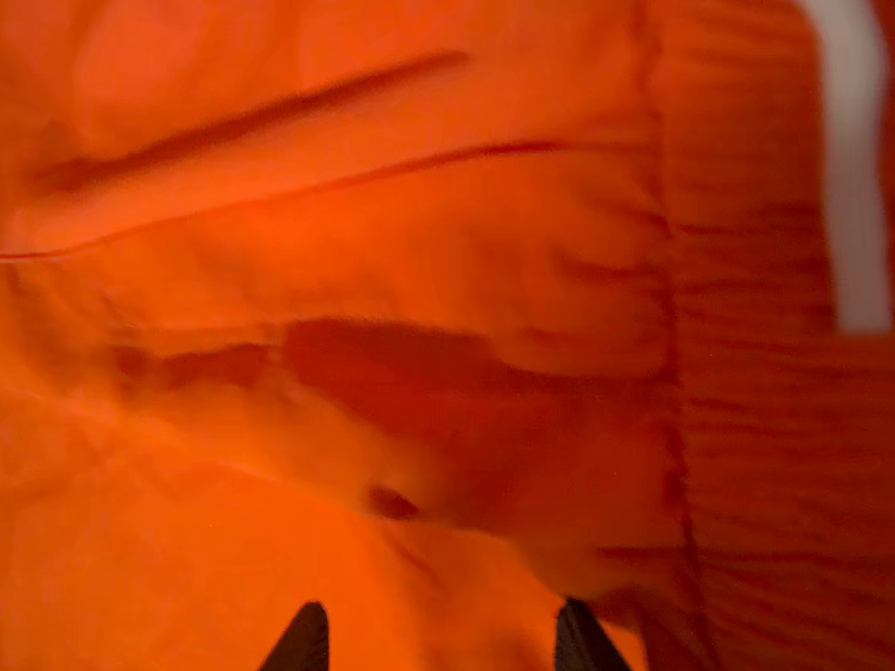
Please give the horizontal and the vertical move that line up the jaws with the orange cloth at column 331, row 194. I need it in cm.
2.0 centimeters left and 6.2 centimeters up
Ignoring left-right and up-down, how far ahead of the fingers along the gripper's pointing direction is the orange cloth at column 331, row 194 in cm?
about 4.8 centimeters
